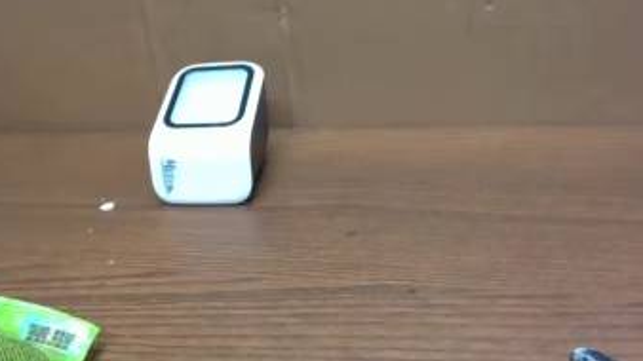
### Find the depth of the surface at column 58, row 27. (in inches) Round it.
26 inches

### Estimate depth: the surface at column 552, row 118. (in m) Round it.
0.61 meters

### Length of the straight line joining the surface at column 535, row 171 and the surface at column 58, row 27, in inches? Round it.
20 inches

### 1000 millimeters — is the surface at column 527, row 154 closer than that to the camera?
Yes

